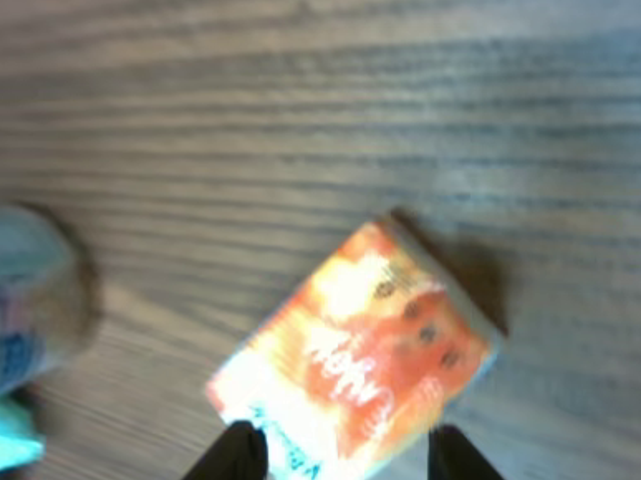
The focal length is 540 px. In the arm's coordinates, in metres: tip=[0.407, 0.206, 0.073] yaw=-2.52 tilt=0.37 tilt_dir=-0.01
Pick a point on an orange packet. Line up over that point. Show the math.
Orange packet: pixel (343, 378)
Where the gripper would land: (413, 353)
Error right in the picture: about -0.018 m
Error up in the picture: about -0.009 m
Picture right, in the arm's axes = (cos(yaw), sin(yaw)) = (cos(-2.52), sin(-2.52)) = (-0.813, -0.582)
Picture up, in the arm's axes = (-sin(yaw), cos(yaw)) = (0.582, -0.813)
Move = error right * picture right + error up * picture up = -0.018 * (-0.813, -0.582) + (-0.009) * (0.582, -0.813) = (0.009, 0.018) m
Goal = tip + move = (0.407, 0.206) + (0.009, 0.018) = (0.416, 0.224) m
Length of the move = sqrt(0.009^2 + 0.018^2) = 0.02012 m
Lined up before moving (within 0.02 m)? 0.02012 >= 0.02, so no
